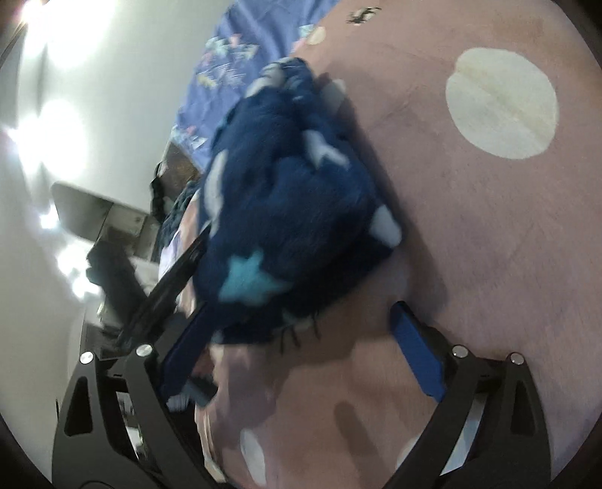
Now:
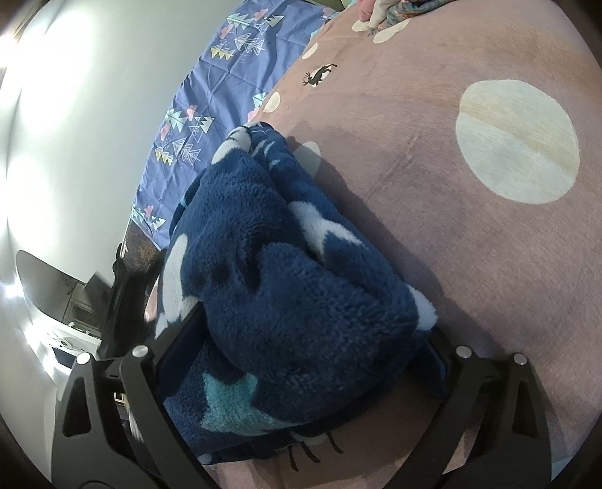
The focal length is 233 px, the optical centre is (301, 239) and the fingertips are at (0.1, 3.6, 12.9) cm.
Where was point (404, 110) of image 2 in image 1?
[411, 62]
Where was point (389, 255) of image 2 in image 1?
[375, 174]
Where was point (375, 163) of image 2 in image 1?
[381, 103]
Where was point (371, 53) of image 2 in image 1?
[403, 7]
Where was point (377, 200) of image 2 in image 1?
[376, 133]
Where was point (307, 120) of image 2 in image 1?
[342, 59]
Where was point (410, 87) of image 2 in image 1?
[422, 43]
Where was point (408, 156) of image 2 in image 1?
[405, 101]
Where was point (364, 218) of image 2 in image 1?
[364, 145]
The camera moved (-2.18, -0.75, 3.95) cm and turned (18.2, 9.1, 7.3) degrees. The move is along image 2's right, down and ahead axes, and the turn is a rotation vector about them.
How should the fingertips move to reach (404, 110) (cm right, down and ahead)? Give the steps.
Same point in image 1: (411, 62)
Lens distortion: too large to triangulate
Depth by eye ≈ 12.1 cm
Right of the camera ≈ 6.6 cm
Down from the camera ≈ -8.3 cm
From the fingertips = (right, down, depth) − fingertips = (6.6, -8.3, 12.1) − (0.1, 3.6, 12.9) = (6.5, -11.9, -0.8) cm
Between the fingers? no
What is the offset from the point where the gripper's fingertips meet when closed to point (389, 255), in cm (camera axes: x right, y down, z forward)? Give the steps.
Same point in image 1: (375, 174)
Lens distortion: small
With the camera's turn undone = (375, 174) rotated by (-18.2, -9.1, -7.3) degrees = (330, 245)
Parallax in x = 330 − 389 = -59 px
Pixels from centre = 330 − 301 = 29 px
Depth = (focal length × move right − pixels from centre × move ahead) ÷ parallax = (233 × (-2.18) − 29 × 3.95) ÷ (-59) = (-507.94 − 114.55) ÷ (-59) = -622.49 ÷ (-59) = 10.6 cm
Right of the camera ≈ 4.3 cm
Down from the camera ≈ 0.8 cm
From the fingertips = (right, down, depth) − fingertips = (4.3, 0.8, 10.6) − (0.1, 3.6, 12.9) = (4.2, -2.8, -2.3) cm
Between the fingers? no
